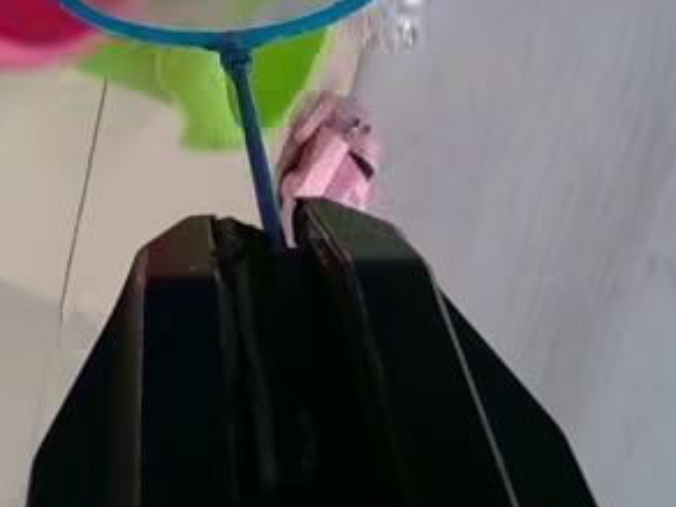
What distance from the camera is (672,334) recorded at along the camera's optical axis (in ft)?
2.189

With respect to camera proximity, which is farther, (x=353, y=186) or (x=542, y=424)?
(x=353, y=186)

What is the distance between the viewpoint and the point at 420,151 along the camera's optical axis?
2.256ft

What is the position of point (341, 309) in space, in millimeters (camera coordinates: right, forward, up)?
(0, 71, -4)

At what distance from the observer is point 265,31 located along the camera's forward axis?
0.161m

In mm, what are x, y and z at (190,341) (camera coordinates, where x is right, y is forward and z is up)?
(-11, 68, -6)

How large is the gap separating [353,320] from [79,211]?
346 millimetres

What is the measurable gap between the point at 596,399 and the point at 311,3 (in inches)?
22.96

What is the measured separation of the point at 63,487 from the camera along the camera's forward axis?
62mm

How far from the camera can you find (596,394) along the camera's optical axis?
695 millimetres

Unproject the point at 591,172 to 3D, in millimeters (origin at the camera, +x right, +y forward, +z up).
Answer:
(173, 655, 58)

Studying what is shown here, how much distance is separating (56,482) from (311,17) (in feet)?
0.385

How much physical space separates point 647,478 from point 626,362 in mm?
86

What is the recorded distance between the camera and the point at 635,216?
0.654 m

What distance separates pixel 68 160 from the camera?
37.4cm

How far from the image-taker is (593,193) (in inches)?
25.93

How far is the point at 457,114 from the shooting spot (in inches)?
26.47

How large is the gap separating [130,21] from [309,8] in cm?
3.3
